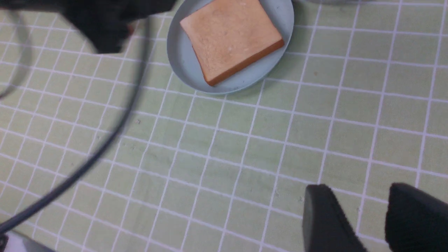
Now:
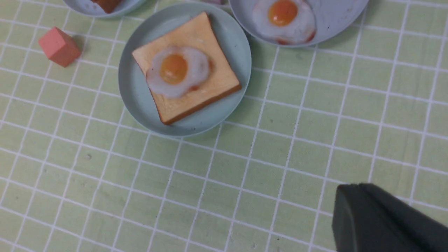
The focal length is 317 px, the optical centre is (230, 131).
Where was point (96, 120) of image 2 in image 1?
[146, 88]
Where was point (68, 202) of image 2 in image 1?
[118, 165]
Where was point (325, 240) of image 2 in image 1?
[379, 190]
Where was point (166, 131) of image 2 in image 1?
[209, 91]
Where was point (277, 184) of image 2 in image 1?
[324, 136]
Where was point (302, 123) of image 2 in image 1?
[349, 73]
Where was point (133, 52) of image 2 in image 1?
[181, 21]
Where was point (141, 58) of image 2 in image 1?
[188, 26]
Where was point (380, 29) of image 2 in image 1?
out of view
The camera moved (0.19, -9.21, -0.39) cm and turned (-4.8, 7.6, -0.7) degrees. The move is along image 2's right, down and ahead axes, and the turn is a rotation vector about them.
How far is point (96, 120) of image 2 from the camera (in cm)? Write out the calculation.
Match in image 1: (146, 88)
Lens distortion: small
With the camera's turn undone = (146, 88) rotated by (4.8, -7.6, 0.7) degrees = (98, 57)
Shift in y = 57 - 120 = -63 px
Pixels from centre = 57 - 131 = -74 px
Depth = (focal length · move down - pixels from centre · move ahead) / shift = (317 · (-9.21) - (-74) · (-0.39)) / (-63) = (-2919.57 - 28.86) / (-63) = -2948.43 / (-63) = 46.8 cm
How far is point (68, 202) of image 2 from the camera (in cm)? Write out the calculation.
Match in image 1: (118, 165)
Lens distortion: small
With the camera's turn undone = (118, 165) rotated by (4.8, -7.6, 0.7) degrees = (69, 138)
Shift in y = 138 - 202 = -64 px
Pixels from centre = 138 - 131 = 7 px
Depth = (focal length · move down - pixels from centre · move ahead) / shift = (317 · (-9.21) - 7 · (-0.39)) / (-64) = (-2919.57 - (-2.73)) / (-64) = -2916.84 / (-64) = 45.6 cm
